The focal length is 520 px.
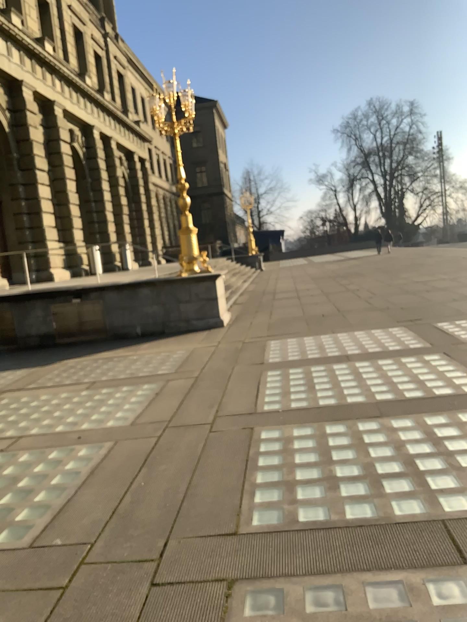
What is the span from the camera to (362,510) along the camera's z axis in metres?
3.00

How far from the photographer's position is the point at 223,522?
304cm

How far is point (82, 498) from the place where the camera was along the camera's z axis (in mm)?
3545

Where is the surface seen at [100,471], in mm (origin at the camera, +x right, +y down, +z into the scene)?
(-1002, 1264, 3951)

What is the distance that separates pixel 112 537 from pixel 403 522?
64.6 inches

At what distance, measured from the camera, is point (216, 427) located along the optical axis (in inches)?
179

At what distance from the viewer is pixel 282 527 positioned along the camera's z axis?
2914mm

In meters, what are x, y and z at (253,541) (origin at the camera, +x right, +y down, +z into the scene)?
(0.11, 1.27, 2.80)

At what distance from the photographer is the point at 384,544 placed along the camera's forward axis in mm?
2646

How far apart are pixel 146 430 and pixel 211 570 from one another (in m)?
2.24

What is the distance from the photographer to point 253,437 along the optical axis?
14.0 feet

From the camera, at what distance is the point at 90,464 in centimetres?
411

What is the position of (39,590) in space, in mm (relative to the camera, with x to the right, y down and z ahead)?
(-962, 1424, 2600)

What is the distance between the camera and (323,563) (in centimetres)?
254
